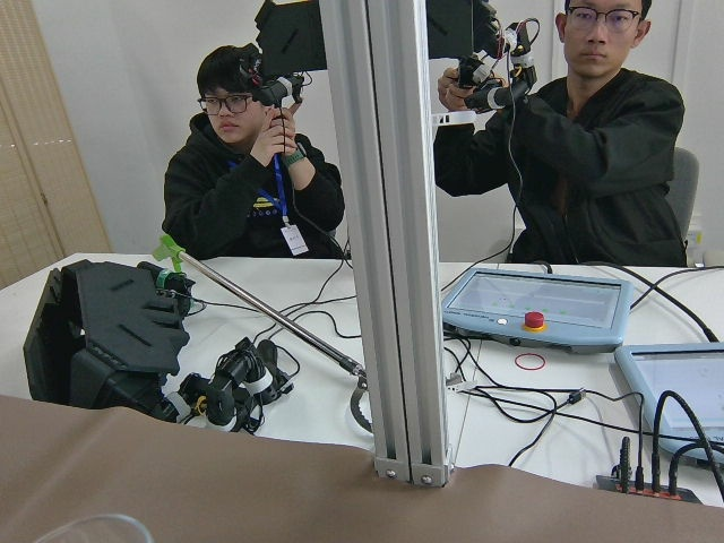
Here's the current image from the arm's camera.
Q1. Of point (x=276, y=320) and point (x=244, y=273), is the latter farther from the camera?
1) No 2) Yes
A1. 2)

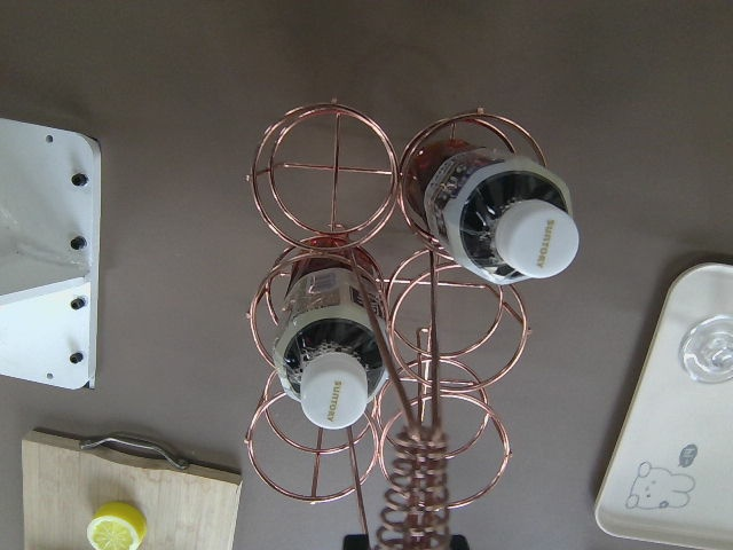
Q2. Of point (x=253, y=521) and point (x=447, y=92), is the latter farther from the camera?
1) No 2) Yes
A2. 1)

